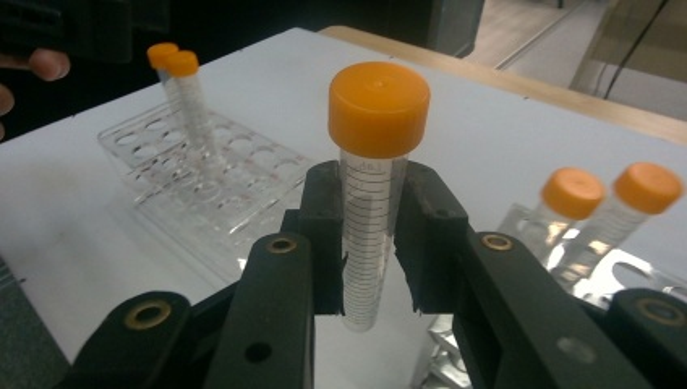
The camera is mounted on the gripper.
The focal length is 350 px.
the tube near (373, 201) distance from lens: 0.078 m.
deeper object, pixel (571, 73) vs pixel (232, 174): Pixel (571, 73).
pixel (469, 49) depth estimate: 2.020 m.
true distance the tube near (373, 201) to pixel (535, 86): 0.515 m.
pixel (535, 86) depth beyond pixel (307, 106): 0.069 m.
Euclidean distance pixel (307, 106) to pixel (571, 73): 2.200 m.
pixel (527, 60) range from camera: 2.155 m.
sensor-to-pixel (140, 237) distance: 0.282 m.
